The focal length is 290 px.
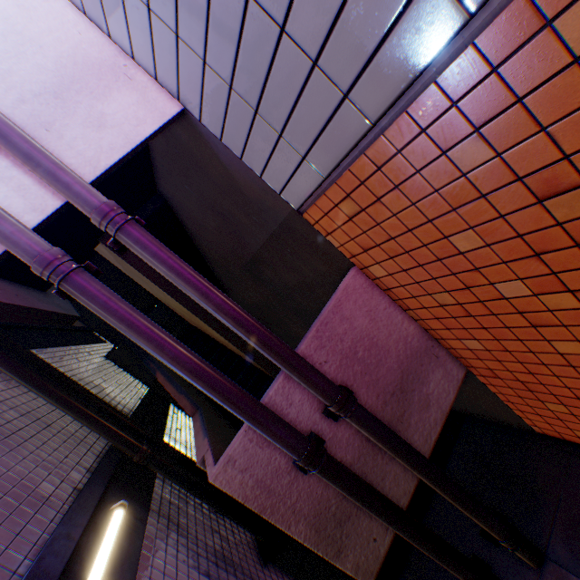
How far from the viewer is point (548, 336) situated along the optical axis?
2525 millimetres

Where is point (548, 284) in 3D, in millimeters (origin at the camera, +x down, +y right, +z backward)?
(-43, 1892, -2121)

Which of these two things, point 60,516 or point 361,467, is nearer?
point 60,516

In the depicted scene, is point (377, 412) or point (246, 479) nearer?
point (246, 479)

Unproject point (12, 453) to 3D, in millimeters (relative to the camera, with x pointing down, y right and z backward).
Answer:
(1536, -2608, -2723)

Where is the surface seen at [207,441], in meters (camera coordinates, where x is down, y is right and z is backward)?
(1.78, -0.97, -3.41)

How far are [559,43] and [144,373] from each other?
9.85 metres

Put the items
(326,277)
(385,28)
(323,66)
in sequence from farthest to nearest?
1. (326,277)
2. (323,66)
3. (385,28)

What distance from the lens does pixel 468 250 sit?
231cm

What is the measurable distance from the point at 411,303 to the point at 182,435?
19.8 feet

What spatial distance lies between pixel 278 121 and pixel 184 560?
4.37m

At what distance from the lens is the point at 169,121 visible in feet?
9.83

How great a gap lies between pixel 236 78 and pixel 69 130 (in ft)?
5.35

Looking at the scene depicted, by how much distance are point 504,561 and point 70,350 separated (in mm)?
8507

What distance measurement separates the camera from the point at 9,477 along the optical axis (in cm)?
247

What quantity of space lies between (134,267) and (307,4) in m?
4.65

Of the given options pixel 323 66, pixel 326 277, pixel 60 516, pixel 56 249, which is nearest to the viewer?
pixel 323 66

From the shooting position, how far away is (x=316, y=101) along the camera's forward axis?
2.07 metres

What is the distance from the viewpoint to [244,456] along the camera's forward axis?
2.74 meters

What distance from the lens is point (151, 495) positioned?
3.63 meters

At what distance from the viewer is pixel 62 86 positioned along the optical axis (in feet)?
8.78

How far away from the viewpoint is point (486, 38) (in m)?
1.32

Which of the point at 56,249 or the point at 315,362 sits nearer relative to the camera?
the point at 56,249
